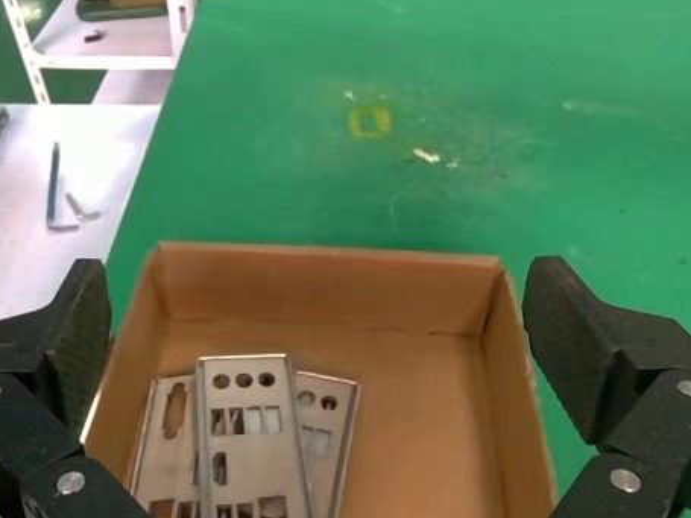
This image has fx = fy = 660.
Report the depth value at the surface at column 395, row 219. Answer in metres. Round it. Use a full sentence. -> The distance from the camera to the surface at column 395, row 219 comes out to 0.43 metres.
Does the box @ column 324, row 281 sit beyond the 0.17 metres mark from the camera? Return a boolean. -> true
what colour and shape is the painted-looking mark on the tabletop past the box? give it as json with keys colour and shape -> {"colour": "yellow", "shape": "square outline"}
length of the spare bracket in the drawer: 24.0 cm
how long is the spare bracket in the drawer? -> 24.0 cm
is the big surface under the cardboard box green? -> yes, it's green
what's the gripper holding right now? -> it isn't holding anything, its black jaws are apart.
